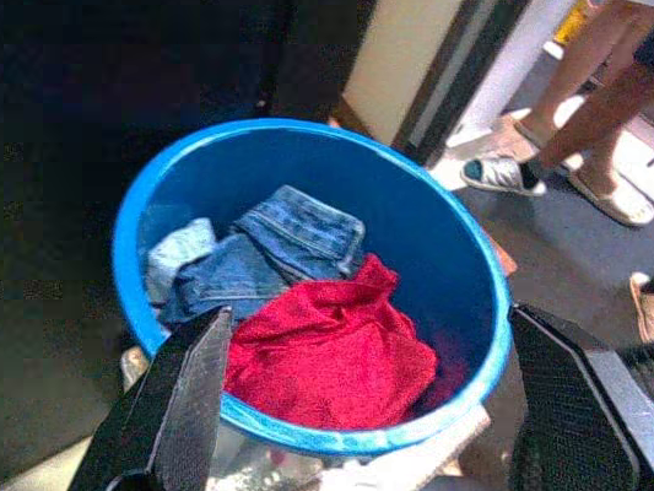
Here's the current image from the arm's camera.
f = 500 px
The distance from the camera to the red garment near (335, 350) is 48 cm.
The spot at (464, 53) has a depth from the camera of 116 cm.
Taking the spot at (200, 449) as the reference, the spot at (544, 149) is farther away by 129 cm.
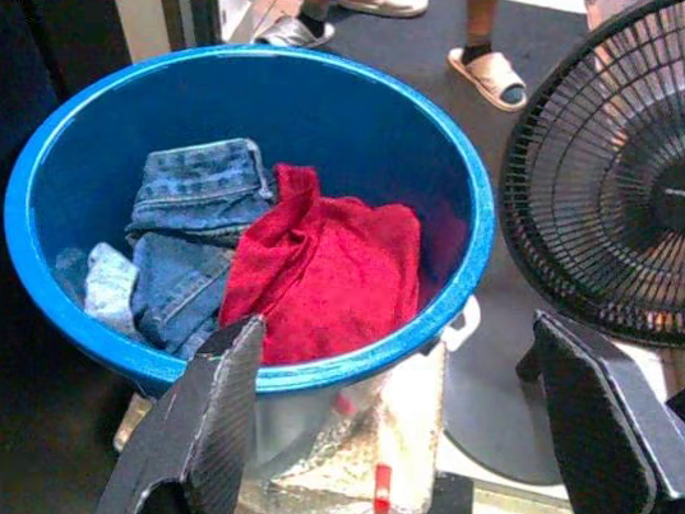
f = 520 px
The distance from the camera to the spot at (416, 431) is 55 cm.
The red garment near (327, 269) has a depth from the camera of 46 cm.
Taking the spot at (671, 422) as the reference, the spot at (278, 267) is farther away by 38 cm.
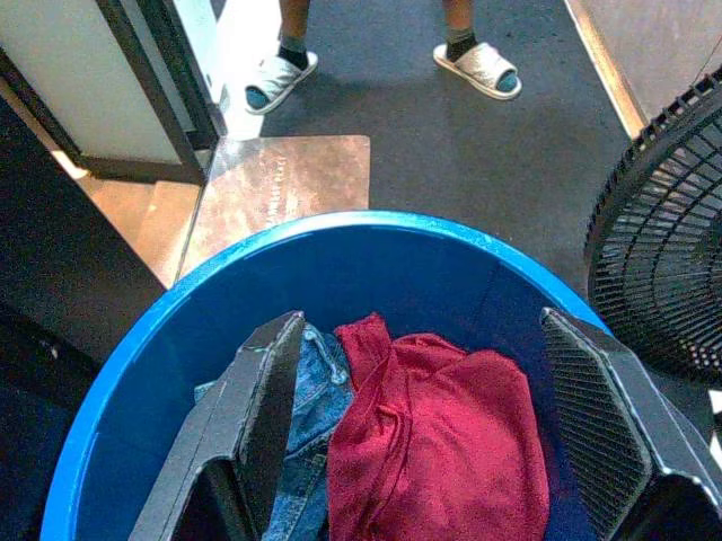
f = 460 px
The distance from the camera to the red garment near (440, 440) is 35 cm.
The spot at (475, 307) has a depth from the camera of 34 cm.
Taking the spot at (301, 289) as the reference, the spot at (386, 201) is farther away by 67 cm.
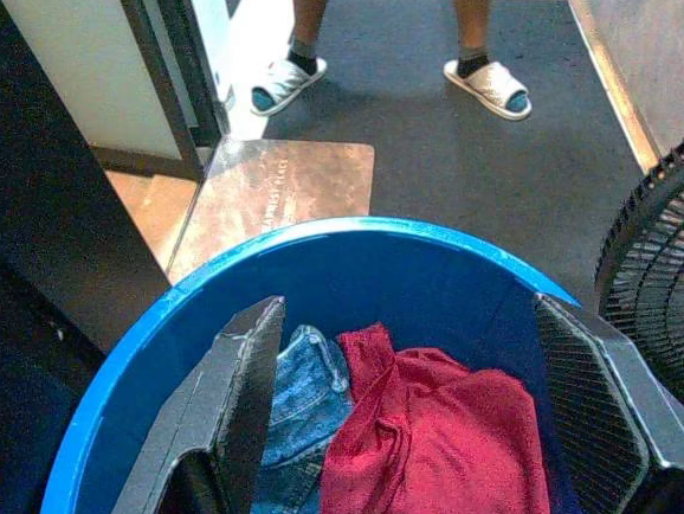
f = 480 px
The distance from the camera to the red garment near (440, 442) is 35 cm.
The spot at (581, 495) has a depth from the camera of 8 cm.
